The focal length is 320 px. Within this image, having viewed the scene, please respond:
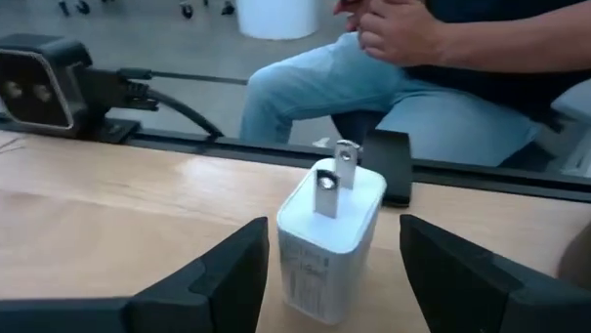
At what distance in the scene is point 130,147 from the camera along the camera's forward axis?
183 mm

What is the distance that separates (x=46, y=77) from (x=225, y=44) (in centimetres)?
242.2

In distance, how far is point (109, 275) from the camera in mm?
121

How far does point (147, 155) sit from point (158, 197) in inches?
1.42

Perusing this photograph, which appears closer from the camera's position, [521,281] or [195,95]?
[521,281]

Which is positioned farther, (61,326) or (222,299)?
(222,299)

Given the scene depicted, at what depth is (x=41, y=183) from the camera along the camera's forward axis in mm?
161

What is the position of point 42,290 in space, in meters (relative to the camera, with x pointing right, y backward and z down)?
(-0.094, -0.117, 0.046)

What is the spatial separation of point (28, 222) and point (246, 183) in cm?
9.7

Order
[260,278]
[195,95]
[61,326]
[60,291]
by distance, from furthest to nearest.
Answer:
[195,95]
[60,291]
[260,278]
[61,326]

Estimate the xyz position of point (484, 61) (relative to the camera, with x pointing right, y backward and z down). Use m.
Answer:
(0.206, -0.341, -0.116)

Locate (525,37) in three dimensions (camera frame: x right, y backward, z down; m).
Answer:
(0.235, -0.317, -0.132)

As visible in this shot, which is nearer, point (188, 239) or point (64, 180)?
point (188, 239)

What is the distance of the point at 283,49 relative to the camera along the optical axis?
227.7cm

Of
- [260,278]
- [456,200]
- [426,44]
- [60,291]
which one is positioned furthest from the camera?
[426,44]

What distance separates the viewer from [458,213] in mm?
143

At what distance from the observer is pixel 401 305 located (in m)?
0.11

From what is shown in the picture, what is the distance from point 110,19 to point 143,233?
3.46m

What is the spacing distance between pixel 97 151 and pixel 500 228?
0.21m

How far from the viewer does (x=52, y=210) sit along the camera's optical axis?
14.7 cm

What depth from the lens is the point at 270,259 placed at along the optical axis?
12.6cm

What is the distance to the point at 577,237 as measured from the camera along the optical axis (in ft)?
0.42

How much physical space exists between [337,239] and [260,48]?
2415 mm
